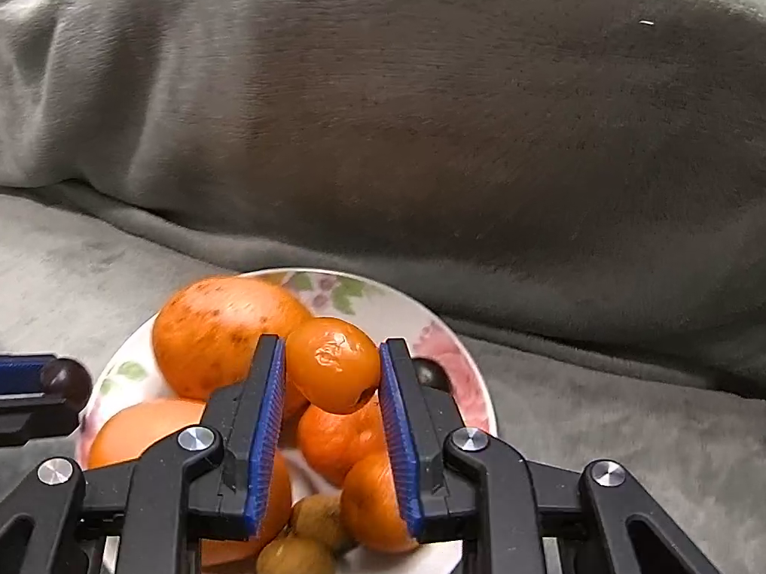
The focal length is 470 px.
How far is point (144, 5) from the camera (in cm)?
20.3
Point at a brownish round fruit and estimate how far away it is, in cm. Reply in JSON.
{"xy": [207, 330], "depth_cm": 16.2}
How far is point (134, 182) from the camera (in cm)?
30.2
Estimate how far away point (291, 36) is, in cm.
17.3
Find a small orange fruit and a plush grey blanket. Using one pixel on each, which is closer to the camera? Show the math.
Small orange fruit: at (332, 361), depth ≈ 11.5 cm
Plush grey blanket: at (587, 137), depth ≈ 15.1 cm
Comparison: 11.5 < 15.1
Closer: small orange fruit
